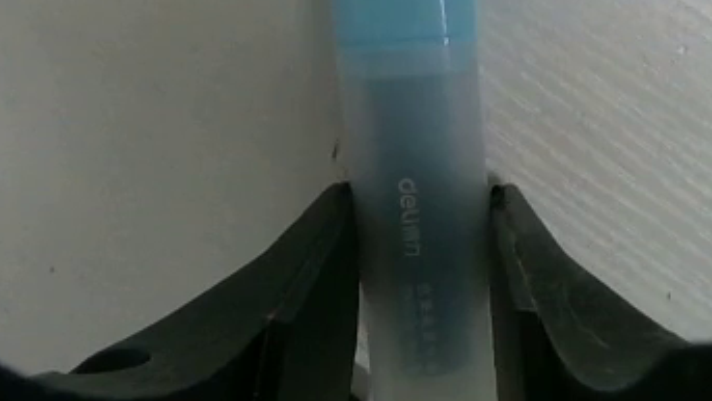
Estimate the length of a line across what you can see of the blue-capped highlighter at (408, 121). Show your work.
True size: about 2.2 cm
Opposite edges: (345, 128), (479, 114)
Apparent size = sqrt((479 - 345)^2 + (128 - 114)^2) = 135 px
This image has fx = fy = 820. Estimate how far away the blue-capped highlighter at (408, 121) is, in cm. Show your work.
Depth = focal length * true size / apparent size = 820 * 2.2 / 135 = 13.4 cm
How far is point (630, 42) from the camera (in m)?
0.145
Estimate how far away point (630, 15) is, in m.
0.144
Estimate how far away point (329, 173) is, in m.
0.150
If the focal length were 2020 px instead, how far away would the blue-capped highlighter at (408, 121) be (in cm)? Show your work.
Depth = focal length * true size / apparent size = 2020 * 2.2 / 135 = 32.9 cm
